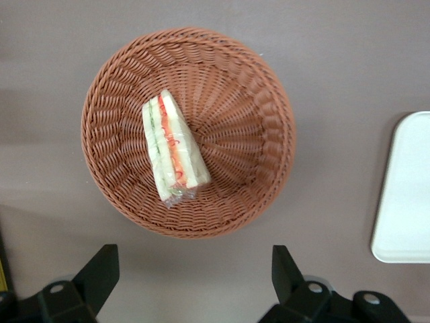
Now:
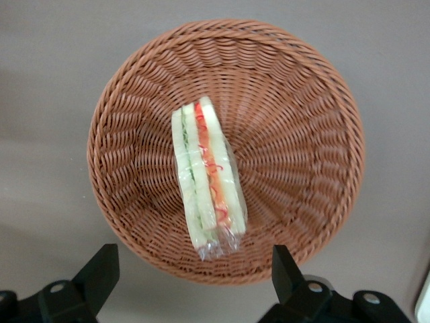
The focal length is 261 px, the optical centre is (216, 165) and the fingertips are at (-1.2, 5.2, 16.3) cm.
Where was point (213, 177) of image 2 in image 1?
[172, 149]
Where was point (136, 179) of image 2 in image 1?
[124, 162]
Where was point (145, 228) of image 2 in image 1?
[136, 199]
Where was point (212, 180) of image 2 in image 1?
[172, 151]
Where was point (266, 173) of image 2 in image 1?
[224, 144]
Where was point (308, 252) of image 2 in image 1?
[263, 204]
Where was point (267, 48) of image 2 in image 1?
[203, 46]
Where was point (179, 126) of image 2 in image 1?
[147, 115]
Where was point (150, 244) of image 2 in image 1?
[140, 211]
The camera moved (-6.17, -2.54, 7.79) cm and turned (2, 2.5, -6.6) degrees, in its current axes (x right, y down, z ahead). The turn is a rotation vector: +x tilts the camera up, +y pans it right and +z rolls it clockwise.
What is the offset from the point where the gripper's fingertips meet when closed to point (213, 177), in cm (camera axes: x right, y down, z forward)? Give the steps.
In image 1: (172, 149)
Lens distortion: small
Corrected for the turn = (172, 149) rotated by (-2, -2.5, 6.6) degrees = (162, 152)
Parallax in x = 162 - 213 = -51 px
Pixels from centre = 162 - 216 = -54 px
Depth = (focal length · move right - pixels from centre · move ahead) / parallax = (261 · (-6.17) - (-54) · 7.79) / (-51) = (-1610.37 - (-420.66)) / (-51) = -1189.71 / (-51) = 23.3 cm
Right of the camera = (x - centre x) · depth / focal length = (213 - 216) · 23.3 / 261 = -0.3 cm
Down from the camera = (y - centre y) · depth / focal length = (177 - 165) · 23.3 / 261 = 1.1 cm
Offset = (right, down, depth) - fingertips = (-0.3, 1.1, 23.3) - (-1.2, 5.2, 16.3) = (0.9, -4.1, 7.0) cm
Would closing now pinch that exact spot? no
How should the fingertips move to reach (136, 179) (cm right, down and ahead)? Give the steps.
In image 1: (124, 162)
Lens distortion: small
Corrected for the turn = (124, 162) rotated by (-2, -2.5, 6.6) degrees = (112, 160)
Parallax in x = 112 - 136 = -24 px
Pixels from centre = 112 - 216 = -104 px
Depth = (focal length · move right - pixels from centre · move ahead) / parallax = (261 · (-6.17) - (-104) · 7.79) / (-24) = (-1610.37 - (-810.16)) / (-24) = -800.21 / (-24) = 33.3 cm
Right of the camera = (x - centre x) · depth / focal length = (136 - 216) · 33.3 / 261 = -10.2 cm
Down from the camera = (y - centre y) · depth / focal length = (179 - 165) · 33.3 / 261 = 1.8 cm
Offset = (right, down, depth) - fingertips = (-10.2, 1.8, 33.3) - (-1.2, 5.2, 16.3) = (-9.0, -3.4, 17.0) cm
Would closing now pinch that exact spot? no
